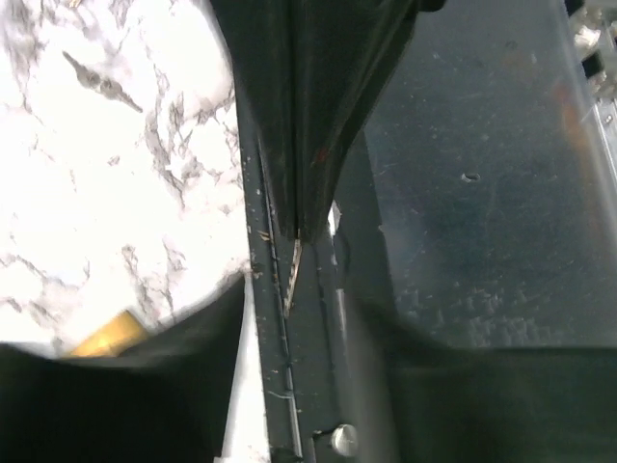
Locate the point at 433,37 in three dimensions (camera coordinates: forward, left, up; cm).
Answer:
(50.7, -16.6, 26.9)

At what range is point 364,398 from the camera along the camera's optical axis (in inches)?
3.17

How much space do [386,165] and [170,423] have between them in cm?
41.5

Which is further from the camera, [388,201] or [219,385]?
[388,201]

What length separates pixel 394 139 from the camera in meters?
0.456

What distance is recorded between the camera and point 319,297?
0.392 metres

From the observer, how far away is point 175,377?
0.061 m

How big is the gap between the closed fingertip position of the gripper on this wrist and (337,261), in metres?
0.257

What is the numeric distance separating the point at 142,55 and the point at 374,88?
0.368m

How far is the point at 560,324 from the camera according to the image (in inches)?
18.26

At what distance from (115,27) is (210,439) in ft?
1.467

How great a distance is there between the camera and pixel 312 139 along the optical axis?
9.2 centimetres

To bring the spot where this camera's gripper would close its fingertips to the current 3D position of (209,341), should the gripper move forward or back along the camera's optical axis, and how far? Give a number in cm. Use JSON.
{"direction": "back", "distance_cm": 6.6}

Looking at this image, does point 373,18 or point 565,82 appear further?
point 565,82

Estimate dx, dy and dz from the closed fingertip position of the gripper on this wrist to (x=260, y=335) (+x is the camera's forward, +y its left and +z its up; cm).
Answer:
(22.1, 4.3, -7.8)

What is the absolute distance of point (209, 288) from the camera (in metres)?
0.364

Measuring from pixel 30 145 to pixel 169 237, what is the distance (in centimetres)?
15.3

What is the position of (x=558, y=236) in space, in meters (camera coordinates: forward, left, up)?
(0.493, -0.326, -0.001)

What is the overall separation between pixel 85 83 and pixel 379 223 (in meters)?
0.337

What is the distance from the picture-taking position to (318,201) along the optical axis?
0.107 m

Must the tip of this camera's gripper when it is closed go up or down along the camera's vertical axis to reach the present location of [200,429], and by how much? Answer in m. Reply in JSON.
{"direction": "down", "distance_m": 0.020}

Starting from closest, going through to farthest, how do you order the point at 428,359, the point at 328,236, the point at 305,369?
1. the point at 428,359
2. the point at 305,369
3. the point at 328,236

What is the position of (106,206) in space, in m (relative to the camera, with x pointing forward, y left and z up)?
(0.355, 0.194, 0.028)

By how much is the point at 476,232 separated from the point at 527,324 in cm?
12.5

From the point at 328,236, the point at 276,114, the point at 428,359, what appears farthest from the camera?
the point at 328,236

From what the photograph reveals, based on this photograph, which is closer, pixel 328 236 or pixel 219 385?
pixel 219 385

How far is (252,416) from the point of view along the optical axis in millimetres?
351
